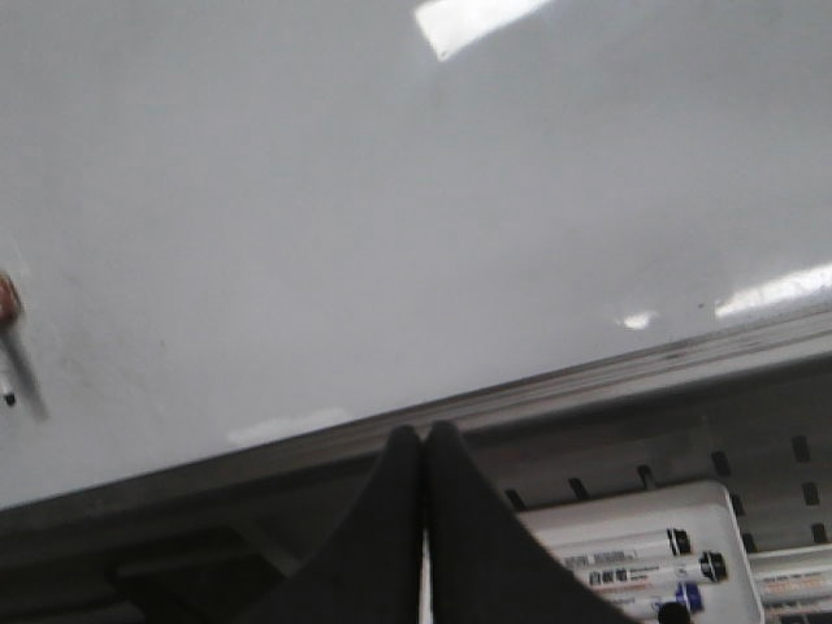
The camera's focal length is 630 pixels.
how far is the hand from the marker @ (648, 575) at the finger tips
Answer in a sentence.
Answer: The gap is 293 millimeters.
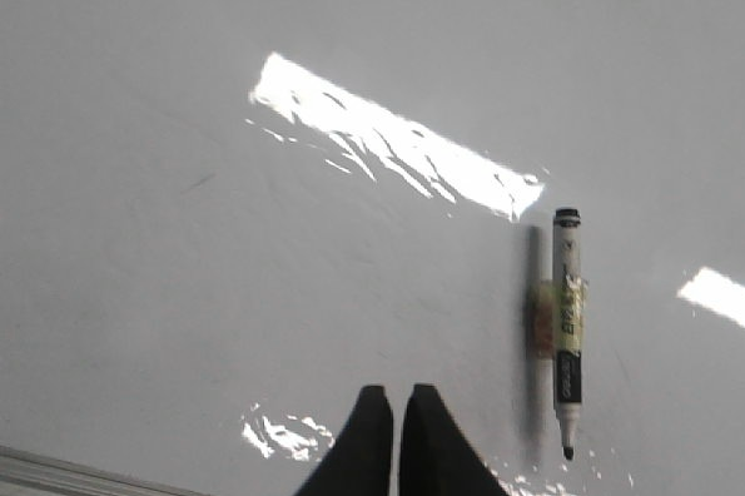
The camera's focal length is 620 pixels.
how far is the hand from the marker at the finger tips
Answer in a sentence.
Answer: The gap is 236 millimeters.
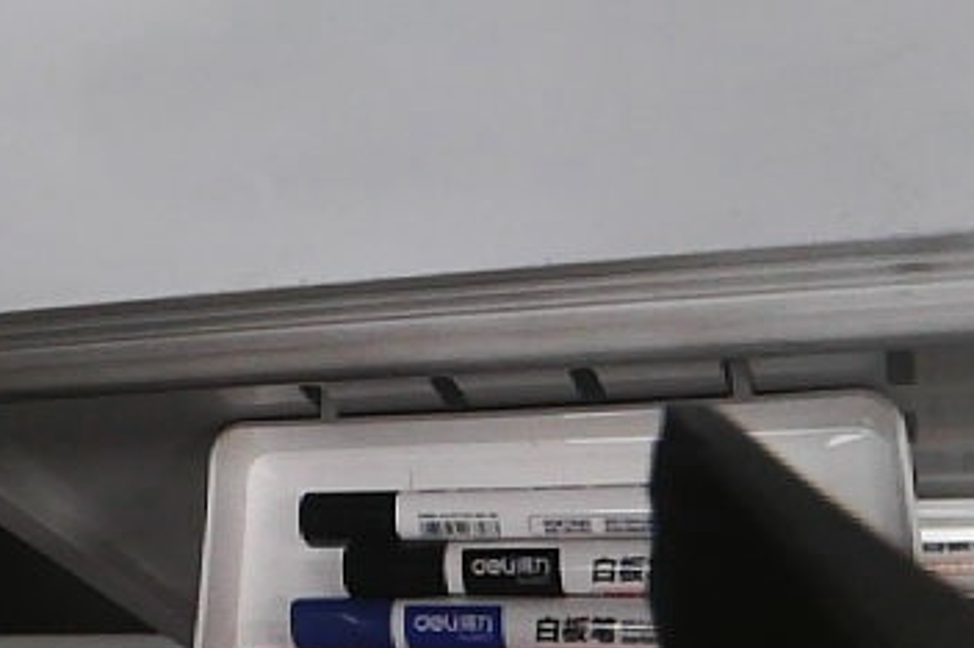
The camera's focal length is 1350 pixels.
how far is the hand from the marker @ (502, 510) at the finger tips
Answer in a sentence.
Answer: The gap is 297 millimeters.
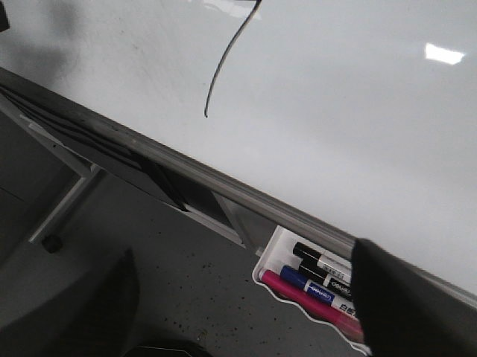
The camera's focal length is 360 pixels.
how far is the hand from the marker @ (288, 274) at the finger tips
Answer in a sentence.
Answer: The gap is 316 millimeters.
